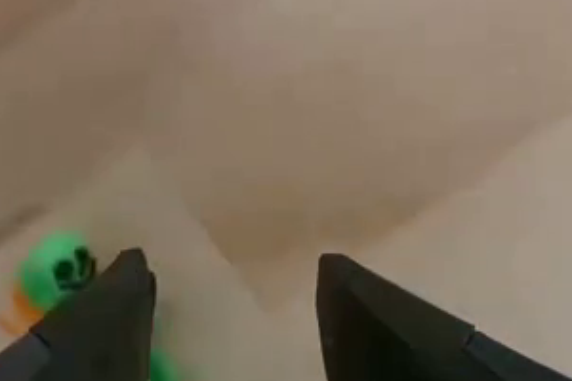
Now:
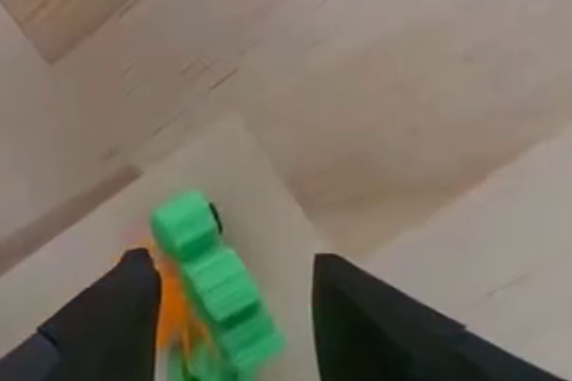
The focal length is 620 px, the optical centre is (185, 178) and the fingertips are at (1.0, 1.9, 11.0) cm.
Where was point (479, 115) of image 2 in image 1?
[409, 147]
